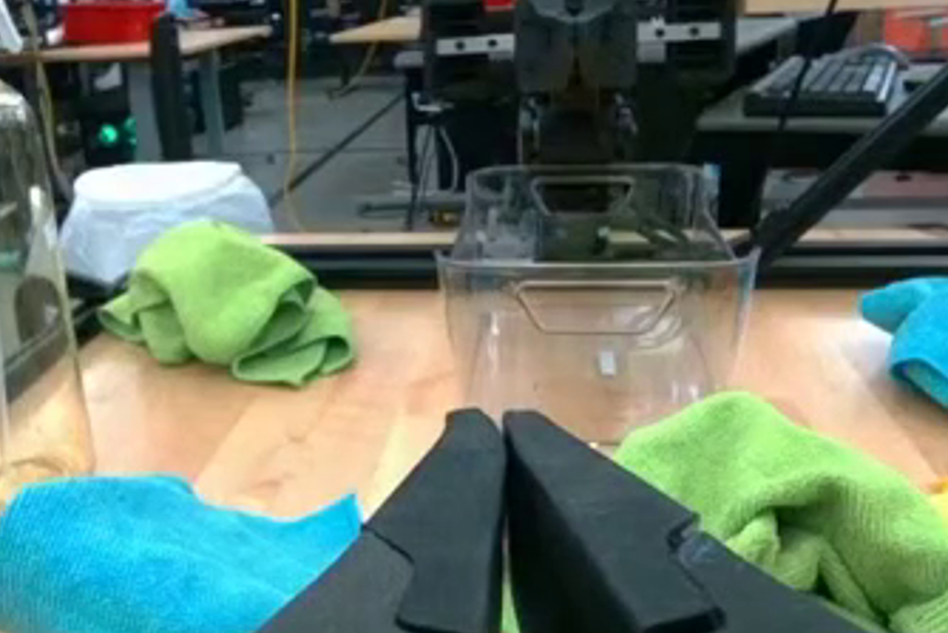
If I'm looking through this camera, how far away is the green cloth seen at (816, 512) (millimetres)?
291 millimetres
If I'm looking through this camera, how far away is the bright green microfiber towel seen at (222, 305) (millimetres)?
626 millimetres
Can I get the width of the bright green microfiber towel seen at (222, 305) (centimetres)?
9.2 centimetres
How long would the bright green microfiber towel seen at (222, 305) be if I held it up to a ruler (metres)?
0.159 metres
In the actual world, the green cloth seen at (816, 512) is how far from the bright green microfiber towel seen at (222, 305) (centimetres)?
42.9 centimetres
